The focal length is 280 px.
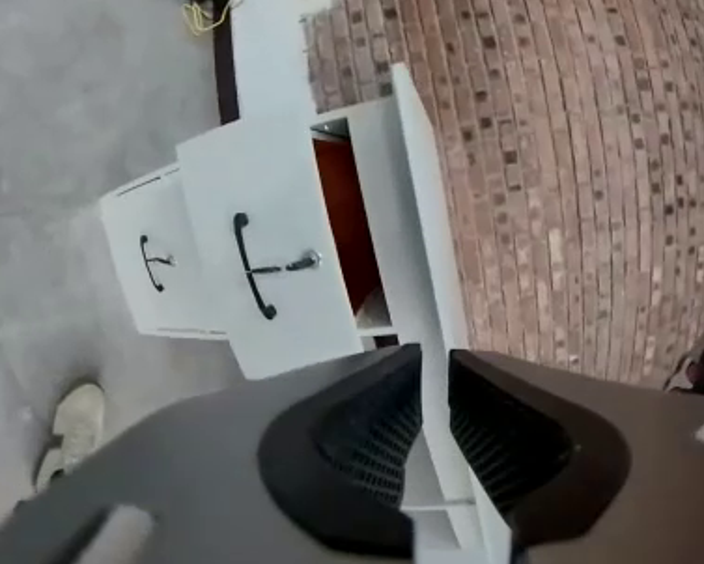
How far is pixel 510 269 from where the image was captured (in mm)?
848

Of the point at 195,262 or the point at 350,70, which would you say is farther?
the point at 350,70

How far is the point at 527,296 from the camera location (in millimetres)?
862

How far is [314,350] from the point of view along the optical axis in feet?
1.113

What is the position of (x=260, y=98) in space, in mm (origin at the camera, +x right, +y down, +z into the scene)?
(-363, -624, 891)

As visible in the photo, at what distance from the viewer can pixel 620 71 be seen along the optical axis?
462 millimetres

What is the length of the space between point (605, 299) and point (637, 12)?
1.087 metres

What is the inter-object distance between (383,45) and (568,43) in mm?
622

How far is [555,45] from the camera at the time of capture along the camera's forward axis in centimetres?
51.8

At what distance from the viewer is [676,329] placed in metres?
0.698

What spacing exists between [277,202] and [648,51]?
122.1 cm

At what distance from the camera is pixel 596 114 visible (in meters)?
0.556

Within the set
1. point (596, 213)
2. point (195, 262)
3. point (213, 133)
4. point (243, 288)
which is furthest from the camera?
point (596, 213)

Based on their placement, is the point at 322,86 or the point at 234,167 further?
the point at 322,86

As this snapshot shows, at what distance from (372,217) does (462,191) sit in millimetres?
573

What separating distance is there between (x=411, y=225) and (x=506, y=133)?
2.094 feet

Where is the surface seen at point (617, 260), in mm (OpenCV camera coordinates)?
(899, -26, 703)

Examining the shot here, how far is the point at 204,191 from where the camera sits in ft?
1.012

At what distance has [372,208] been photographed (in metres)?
0.366

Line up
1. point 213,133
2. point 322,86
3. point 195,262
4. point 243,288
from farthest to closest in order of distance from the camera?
point 322,86 > point 195,262 > point 243,288 > point 213,133

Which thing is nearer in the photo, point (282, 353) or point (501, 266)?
point (282, 353)

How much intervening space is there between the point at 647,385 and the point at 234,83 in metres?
2.120

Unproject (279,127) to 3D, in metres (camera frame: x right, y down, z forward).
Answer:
(-0.079, -0.146, 0.258)
